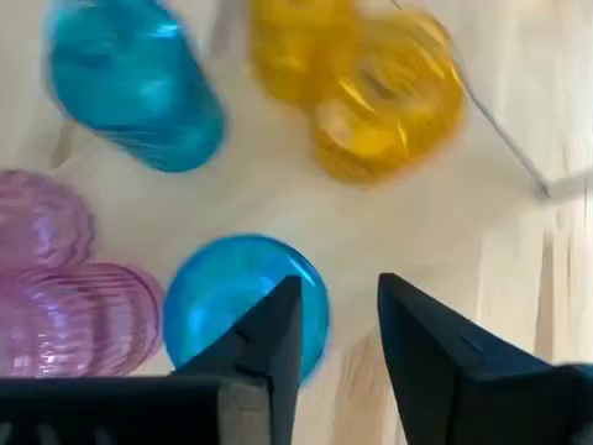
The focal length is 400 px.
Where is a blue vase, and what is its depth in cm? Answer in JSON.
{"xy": [129, 85], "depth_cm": 16.3}
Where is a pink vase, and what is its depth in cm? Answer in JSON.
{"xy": [43, 322], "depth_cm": 15.1}
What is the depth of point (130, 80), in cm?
16.2
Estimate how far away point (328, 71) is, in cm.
16.4
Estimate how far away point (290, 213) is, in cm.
24.7
